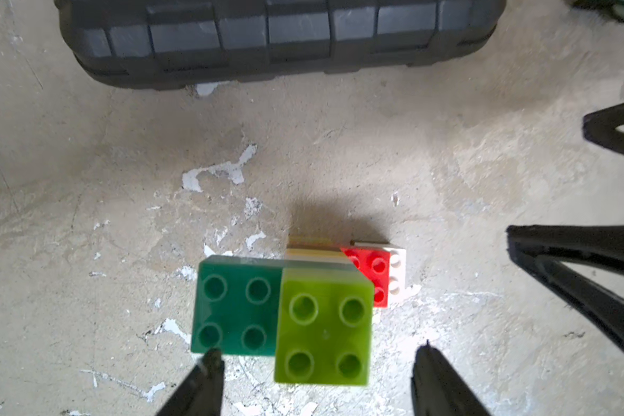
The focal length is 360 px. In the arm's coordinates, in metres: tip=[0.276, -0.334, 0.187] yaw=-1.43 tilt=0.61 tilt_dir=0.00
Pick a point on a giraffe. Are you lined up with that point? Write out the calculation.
Giraffe: pixel (305, 319)
Spot straight below the gripper: (321, 346)
Gap right in the image ≈ -0.005 m
Gap up in the image ≈ 0.008 m
Image right, in the arm's axes = (cos(yaw), sin(yaw)) = (cos(-1.43), sin(-1.43)) = (0.140, -0.990)
Image up, in the arm's axes = (-sin(yaw), cos(yaw)) = (0.990, 0.140)
Move = gap right × image right + gap up × image up = -0.005 × (0.140, -0.990) + 0.008 × (0.990, 0.140) = (0.007, 0.006) m
New position = tip + move = (0.276, -0.334) + (0.007, 0.006) = (0.283, -0.328) m
Distance to move = √(0.007² + 0.006²) = 0.009 m
Lined up (within 0.02 m)? 0.009 < 0.02, so yes
